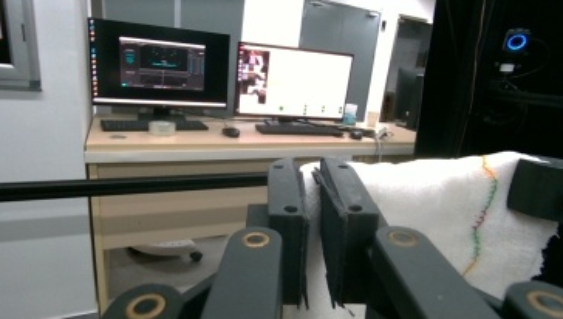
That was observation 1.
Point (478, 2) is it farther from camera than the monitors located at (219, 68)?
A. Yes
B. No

B.

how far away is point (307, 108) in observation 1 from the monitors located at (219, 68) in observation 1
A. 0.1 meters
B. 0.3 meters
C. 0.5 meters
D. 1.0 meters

C.

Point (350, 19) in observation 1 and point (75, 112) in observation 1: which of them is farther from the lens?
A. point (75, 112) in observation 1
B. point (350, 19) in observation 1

B.

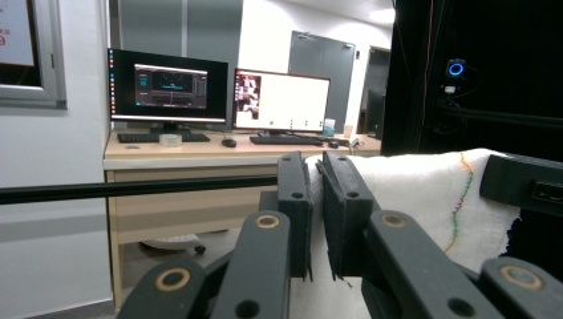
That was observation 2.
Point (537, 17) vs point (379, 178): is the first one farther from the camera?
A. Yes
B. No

A.

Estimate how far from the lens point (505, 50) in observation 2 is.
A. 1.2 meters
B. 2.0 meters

A.

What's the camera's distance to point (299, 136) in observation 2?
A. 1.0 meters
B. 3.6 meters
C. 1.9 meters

C.

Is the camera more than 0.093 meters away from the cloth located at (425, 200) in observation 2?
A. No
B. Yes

B.

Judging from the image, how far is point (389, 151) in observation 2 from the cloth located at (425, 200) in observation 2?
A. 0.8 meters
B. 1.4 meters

B.

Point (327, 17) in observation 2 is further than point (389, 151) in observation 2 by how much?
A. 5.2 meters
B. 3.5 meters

B.

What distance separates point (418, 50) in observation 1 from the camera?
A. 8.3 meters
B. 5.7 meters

B.

